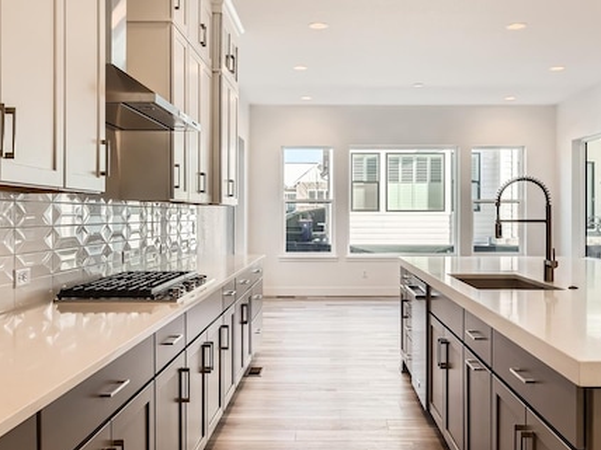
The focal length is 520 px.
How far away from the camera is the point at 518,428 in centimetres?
151

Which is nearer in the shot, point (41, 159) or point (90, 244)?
point (41, 159)

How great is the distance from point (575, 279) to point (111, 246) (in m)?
2.50

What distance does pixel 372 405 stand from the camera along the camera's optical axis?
3.45m

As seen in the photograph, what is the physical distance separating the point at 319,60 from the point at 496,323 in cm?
445

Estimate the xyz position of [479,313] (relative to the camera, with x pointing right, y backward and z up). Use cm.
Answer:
(64, -184, -32)

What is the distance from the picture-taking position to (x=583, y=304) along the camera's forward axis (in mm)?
1817

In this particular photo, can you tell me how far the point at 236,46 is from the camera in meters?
4.68

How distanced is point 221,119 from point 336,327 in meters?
2.86

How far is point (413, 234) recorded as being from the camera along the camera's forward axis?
8.16 m

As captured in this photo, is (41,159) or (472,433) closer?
(41,159)

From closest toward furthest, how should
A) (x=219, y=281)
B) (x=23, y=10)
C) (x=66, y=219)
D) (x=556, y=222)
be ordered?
1. (x=23, y=10)
2. (x=66, y=219)
3. (x=219, y=281)
4. (x=556, y=222)

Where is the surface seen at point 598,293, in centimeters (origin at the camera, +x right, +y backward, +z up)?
(124, -211, -29)

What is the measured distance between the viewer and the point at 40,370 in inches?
49.9

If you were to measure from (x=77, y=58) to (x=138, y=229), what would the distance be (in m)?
1.60

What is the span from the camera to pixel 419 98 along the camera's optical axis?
7452 millimetres

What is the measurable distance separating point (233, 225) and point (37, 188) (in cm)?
567

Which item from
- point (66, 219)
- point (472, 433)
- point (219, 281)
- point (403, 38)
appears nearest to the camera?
point (472, 433)

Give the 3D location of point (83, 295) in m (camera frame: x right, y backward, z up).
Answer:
(-0.90, -2.24, -0.29)

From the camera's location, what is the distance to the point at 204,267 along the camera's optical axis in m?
3.86

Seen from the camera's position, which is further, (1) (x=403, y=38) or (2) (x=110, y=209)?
(1) (x=403, y=38)

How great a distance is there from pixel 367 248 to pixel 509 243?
7.35 ft

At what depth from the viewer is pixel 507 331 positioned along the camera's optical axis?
1.54 metres
